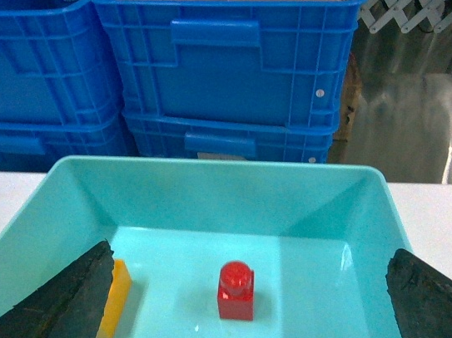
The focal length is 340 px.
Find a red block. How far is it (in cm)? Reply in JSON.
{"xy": [235, 290], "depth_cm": 27.6}
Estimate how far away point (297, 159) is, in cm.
48.5
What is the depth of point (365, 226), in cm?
31.7
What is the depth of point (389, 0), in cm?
112.8
